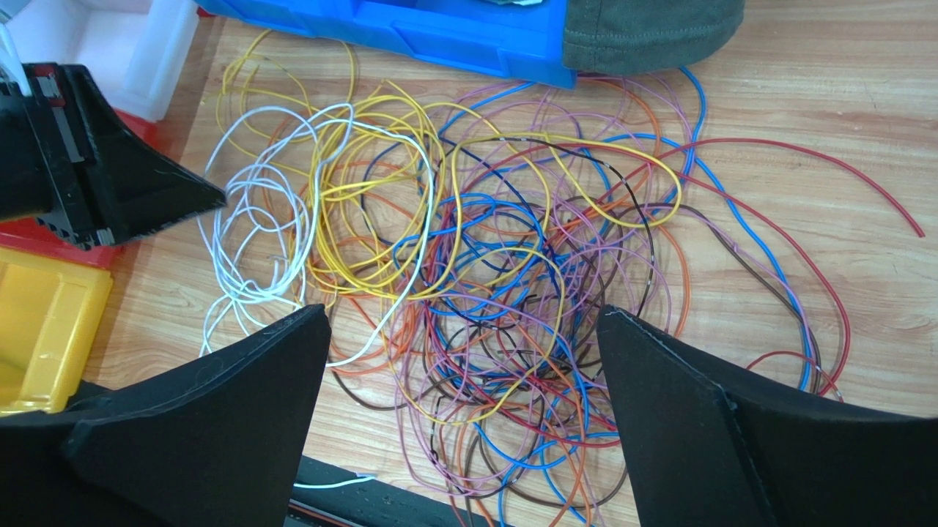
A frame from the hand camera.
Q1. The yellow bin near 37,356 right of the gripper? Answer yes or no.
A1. No

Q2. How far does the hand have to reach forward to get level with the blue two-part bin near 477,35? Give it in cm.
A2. About 18.7 centimetres

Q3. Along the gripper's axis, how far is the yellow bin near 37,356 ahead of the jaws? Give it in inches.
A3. About 3.3 inches

